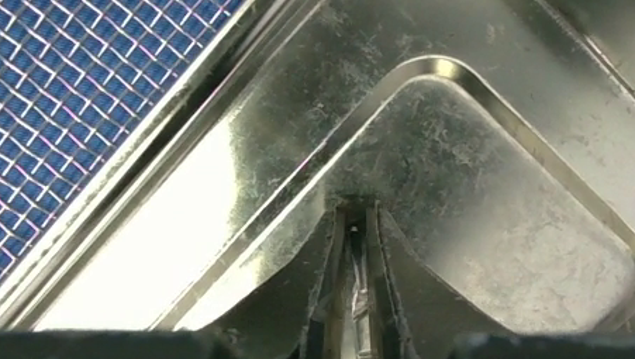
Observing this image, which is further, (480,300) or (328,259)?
(480,300)

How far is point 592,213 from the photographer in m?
0.156

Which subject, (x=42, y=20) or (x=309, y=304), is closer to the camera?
(x=309, y=304)

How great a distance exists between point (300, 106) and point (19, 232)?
0.259 feet

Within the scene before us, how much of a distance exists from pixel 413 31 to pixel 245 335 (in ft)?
0.305

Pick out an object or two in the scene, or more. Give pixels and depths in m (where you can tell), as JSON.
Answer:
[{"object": "pan", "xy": [556, 166], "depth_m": 0.153}, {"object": "slim ribbed metal instrument", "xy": [368, 342]}]

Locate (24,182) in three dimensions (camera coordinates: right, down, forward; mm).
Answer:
(-72, 1, 156)

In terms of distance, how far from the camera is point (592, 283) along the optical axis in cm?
16.1

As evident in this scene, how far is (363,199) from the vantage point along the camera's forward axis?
15.3 centimetres

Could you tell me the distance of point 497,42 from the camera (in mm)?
144

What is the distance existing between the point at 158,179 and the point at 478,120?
8.1cm

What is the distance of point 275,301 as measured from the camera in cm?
9.0

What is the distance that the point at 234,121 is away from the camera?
0.149 metres

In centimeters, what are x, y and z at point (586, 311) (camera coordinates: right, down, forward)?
(7.4, 3.6, 16.3)

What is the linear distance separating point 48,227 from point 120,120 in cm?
3.4

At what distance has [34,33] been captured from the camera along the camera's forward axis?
0.482ft

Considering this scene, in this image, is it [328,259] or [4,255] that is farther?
[4,255]

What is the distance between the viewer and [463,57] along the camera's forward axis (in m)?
0.145
